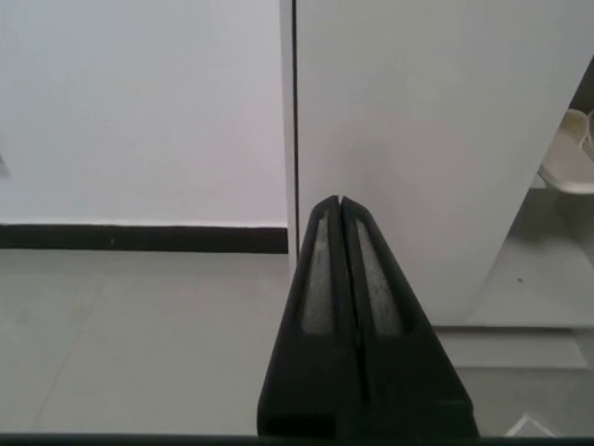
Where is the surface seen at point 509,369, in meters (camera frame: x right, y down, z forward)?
(0.359, 0.248, 0.675)

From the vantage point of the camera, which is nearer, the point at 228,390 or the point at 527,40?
the point at 527,40

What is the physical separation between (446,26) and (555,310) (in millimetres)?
477

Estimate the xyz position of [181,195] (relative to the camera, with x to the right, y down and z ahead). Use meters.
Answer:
(-0.215, -0.052, 0.764)

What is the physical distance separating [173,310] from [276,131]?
0.377m

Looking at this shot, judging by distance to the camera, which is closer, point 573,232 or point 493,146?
point 493,146

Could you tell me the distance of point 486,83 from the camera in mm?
332

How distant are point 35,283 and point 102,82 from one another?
0.437 metres

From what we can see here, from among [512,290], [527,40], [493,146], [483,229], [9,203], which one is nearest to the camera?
[527,40]

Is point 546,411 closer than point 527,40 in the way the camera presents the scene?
No

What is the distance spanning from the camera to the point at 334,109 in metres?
0.347

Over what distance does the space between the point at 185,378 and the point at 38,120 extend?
0.481 metres

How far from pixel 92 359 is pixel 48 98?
0.430 m

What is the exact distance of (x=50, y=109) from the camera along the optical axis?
65.5 cm

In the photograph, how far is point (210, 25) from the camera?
0.561 metres

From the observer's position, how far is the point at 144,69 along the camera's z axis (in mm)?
607

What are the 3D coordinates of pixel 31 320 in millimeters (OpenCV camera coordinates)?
(-484, 177, 747)

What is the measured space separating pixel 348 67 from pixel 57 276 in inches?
29.55

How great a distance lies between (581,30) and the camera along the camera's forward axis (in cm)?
30.2

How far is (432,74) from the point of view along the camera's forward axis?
327 mm

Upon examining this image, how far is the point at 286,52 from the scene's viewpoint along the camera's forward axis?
0.311 meters

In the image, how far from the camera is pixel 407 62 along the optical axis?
0.320 metres

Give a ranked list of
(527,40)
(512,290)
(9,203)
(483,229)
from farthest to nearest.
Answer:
(9,203)
(512,290)
(483,229)
(527,40)
